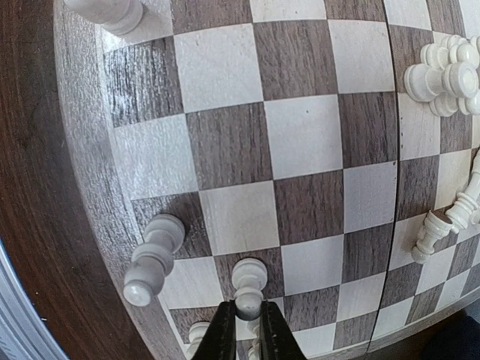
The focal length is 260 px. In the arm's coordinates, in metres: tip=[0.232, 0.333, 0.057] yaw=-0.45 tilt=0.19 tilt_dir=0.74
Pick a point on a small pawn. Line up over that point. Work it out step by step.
Small pawn: pixel (249, 274)
Going straight down, the gripper lands at: (247, 314)
Offset right in the picture ≈ 0.002 m
Offset up in the picture ≈ 0.010 m
Picture right, in the arm's axes = (cos(yaw), sin(yaw)) = (cos(-0.45), sin(-0.45)) = (0.900, -0.435)
Picture up, in the arm's axes = (-sin(yaw), cos(yaw)) = (0.435, 0.900)
Move = offset right · picture right + offset up · picture up = 0.002 · (0.900, -0.435) + 0.010 · (0.435, 0.900) = (0.006, 0.008) m
Goal = tip + move = (0.232, 0.333) + (0.006, 0.008) = (0.238, 0.341) m
Length of the move = √(0.006² + 0.008²) = 0.010 m
Already lined up (within 0.02 m)? 0.010 < 0.02, so yes
